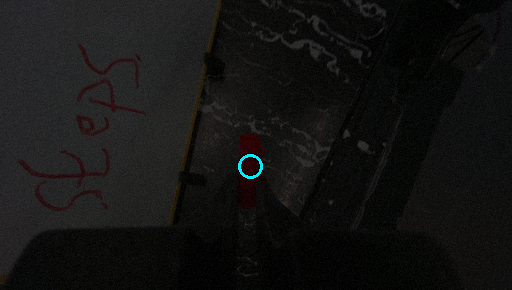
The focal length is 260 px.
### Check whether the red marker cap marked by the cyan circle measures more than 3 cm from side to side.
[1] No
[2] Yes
[1] No

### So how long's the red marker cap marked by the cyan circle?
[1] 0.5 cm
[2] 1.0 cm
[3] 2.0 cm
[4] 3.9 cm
[4] 3.9 cm

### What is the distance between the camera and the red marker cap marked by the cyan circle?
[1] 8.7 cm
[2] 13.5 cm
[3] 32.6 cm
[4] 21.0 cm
[2] 13.5 cm

